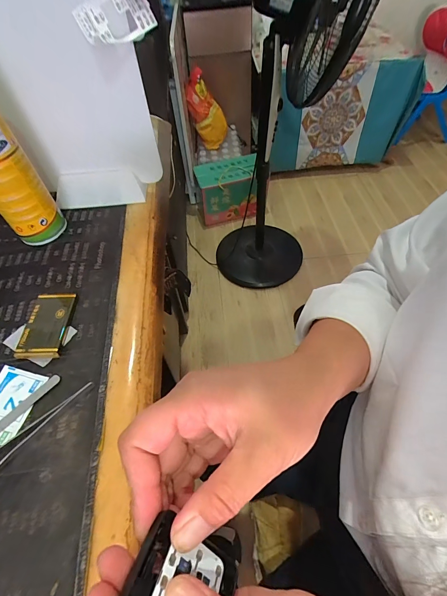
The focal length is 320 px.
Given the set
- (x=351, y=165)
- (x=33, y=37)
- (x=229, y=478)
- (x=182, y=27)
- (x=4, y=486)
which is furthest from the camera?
(x=351, y=165)

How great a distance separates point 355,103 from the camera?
1.443m

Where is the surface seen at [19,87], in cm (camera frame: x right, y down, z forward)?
(-24.7, -25.5, 38.2)

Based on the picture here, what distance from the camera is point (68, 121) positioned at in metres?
0.420

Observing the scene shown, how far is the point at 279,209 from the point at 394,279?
1339mm

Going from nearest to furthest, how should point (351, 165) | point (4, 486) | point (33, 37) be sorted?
1. point (4, 486)
2. point (33, 37)
3. point (351, 165)

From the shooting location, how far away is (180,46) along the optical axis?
52.34 inches

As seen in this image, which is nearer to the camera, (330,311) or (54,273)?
(330,311)

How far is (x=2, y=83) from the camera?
0.379m

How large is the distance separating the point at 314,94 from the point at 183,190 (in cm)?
87.5

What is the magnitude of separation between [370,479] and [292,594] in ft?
0.364

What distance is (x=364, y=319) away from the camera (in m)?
0.261

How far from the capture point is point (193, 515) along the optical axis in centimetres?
15.3

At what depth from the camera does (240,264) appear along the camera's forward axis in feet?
4.459

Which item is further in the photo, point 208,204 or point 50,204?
point 208,204

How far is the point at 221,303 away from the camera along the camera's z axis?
1293 millimetres

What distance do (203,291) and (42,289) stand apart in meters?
0.940

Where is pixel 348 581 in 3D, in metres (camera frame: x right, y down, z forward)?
(0.116, 0.263, 0.292)

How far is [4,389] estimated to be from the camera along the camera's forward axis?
0.311 metres

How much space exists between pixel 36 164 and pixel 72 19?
197mm

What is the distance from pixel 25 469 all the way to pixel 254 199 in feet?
4.592

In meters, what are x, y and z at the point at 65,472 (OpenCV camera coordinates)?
(-0.133, 0.147, 0.266)
